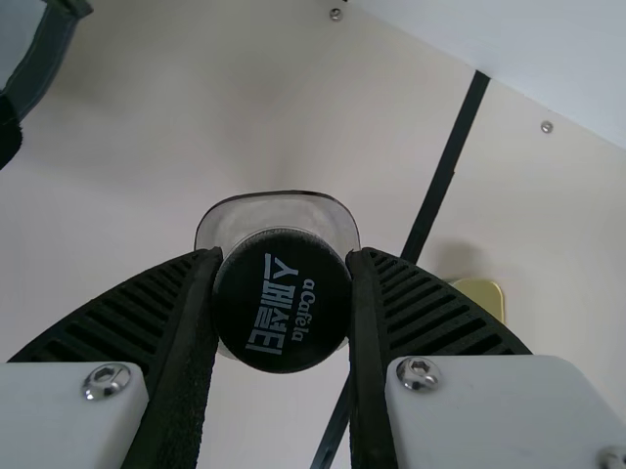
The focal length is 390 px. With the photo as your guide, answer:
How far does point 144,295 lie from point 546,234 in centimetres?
42.7

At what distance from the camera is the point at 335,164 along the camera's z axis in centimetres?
38.0

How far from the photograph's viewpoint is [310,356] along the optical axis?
4.00 inches

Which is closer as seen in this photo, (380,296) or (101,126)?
(380,296)

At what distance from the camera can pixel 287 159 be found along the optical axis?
1.227ft

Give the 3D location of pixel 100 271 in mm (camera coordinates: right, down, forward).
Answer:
(-192, 33, 343)

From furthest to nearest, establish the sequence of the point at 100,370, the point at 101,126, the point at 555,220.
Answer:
the point at 555,220
the point at 101,126
the point at 100,370

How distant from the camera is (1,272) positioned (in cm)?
33.2

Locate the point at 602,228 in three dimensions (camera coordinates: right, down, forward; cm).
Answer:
(31.6, -0.6, 41.7)

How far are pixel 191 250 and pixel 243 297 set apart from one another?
0.896 ft

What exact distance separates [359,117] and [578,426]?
0.364 m

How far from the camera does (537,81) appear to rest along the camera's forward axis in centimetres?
38.8

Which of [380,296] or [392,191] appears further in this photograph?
[392,191]

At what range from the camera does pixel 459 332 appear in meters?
0.080

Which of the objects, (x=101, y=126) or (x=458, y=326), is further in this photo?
(x=101, y=126)

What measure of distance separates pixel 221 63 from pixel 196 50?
2.7 centimetres

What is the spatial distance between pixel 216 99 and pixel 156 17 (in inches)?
3.88

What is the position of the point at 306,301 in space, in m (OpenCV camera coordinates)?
(-0.002, 0.017, 0.099)

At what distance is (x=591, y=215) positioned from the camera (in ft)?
1.364

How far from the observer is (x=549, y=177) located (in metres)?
0.412

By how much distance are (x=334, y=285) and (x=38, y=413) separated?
0.212 feet

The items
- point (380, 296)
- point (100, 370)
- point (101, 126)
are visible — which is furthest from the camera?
point (101, 126)

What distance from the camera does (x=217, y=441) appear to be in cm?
34.5
